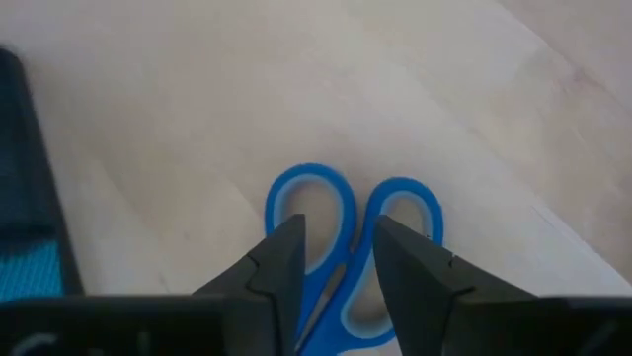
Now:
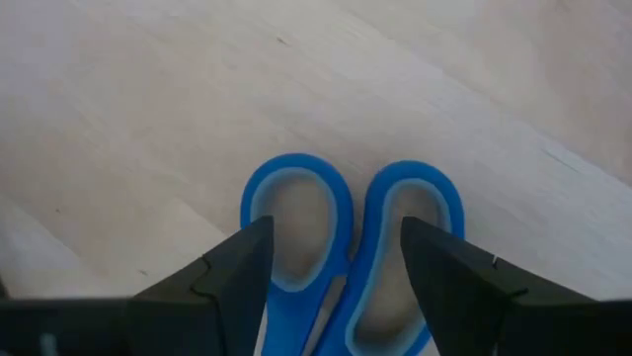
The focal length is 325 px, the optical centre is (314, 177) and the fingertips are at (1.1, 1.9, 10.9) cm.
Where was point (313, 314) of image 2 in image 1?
[315, 297]
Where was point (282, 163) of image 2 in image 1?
[305, 170]
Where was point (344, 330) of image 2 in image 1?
[339, 312]
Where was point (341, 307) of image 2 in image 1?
[338, 292]
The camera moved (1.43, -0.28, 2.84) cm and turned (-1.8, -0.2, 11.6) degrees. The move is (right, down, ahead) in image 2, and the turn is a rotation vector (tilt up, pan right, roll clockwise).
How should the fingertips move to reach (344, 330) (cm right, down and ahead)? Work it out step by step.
Same point in image 1: (339, 312)
Lens distortion: small
With the camera's turn undone = (339, 312) rotated by (1.8, 0.2, -11.6) degrees = (365, 293)
Shift in y = 293 − 330 = -37 px
Pixels from centre = 293 − 177 = 116 px
Depth = (focal length × move down − pixels from centre × move ahead) / shift = (325 × (-0.28) − 116 × 2.84) / (-37) = (-91 − 329.44) / (-37) = -420.44 / (-37) = 11.4 cm
Right of the camera = (x − centre x) × depth / focal length = (344 − 314) × 11.4 / 325 = 1.1 cm
Down from the camera = (y − centre y) × depth / focal length = (330 − 177) × 11.4 / 325 = 5.4 cm
Offset = (right, down, depth) − fingertips = (1.1, 5.4, 11.4) − (1.1, 1.9, 10.9) = (0.0, 3.5, 0.5) cm
Between the fingers? no
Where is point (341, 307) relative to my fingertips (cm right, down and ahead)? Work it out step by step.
Same point in image 1: (338, 292)
Lens distortion: small
With the camera's turn undone = (338, 292) rotated by (1.8, 0.2, -11.6) degrees = (360, 274)
Shift in y = 274 − 307 = -33 px
Pixels from centre = 274 − 177 = 97 px
Depth = (focal length × move down − pixels from centre × move ahead) / shift = (325 × (-0.28) − 97 × 2.84) / (-33) = (-91 − 275.48) / (-33) = -366.48 / (-33) = 11.1 cm
Right of the camera = (x − centre x) × depth / focal length = (341 − 314) × 11.1 / 325 = 0.9 cm
Down from the camera = (y − centre y) × depth / focal length = (307 − 177) × 11.1 / 325 = 4.4 cm
Offset = (right, down, depth) − fingertips = (0.9, 4.4, 11.1) − (1.1, 1.9, 10.9) = (-0.2, 2.5, 0.2) cm
Between the fingers? no
